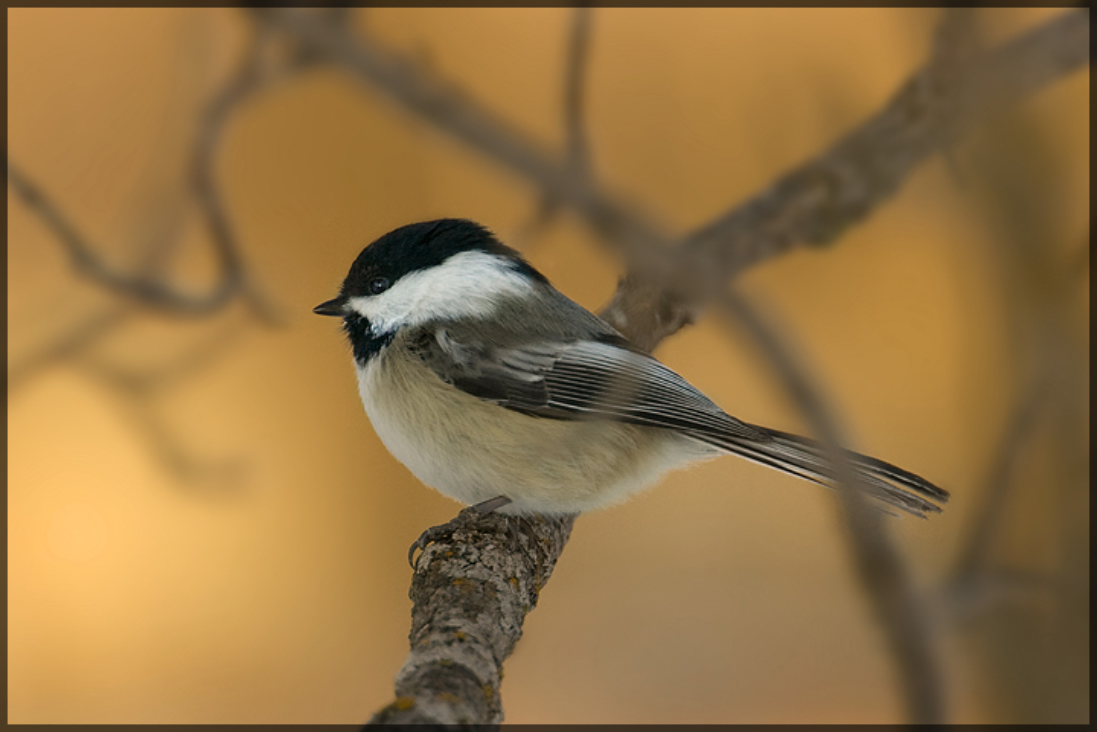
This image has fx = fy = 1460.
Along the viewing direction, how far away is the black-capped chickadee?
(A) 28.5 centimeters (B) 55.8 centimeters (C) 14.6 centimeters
A
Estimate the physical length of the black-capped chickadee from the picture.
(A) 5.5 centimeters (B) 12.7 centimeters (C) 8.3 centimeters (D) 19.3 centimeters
B
